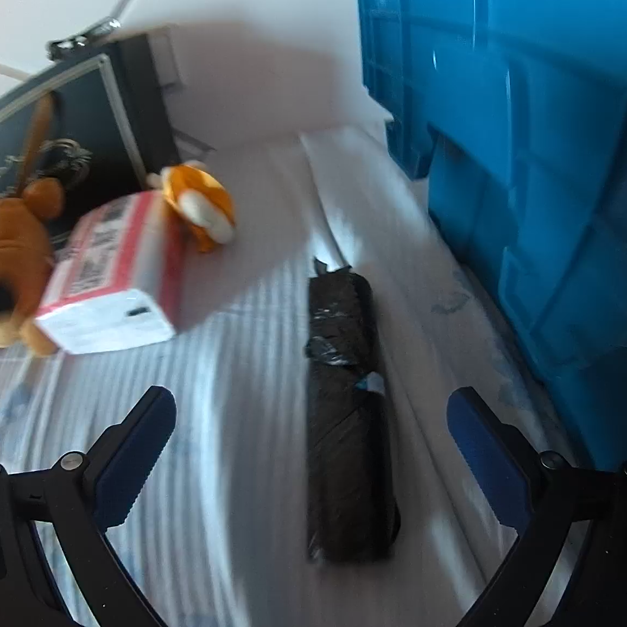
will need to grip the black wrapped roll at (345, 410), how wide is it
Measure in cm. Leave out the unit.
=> 3.4
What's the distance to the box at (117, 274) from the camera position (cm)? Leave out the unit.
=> 15.9
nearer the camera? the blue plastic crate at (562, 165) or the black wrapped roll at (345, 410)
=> blue plastic crate
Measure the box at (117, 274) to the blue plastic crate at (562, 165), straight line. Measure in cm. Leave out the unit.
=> 19.8
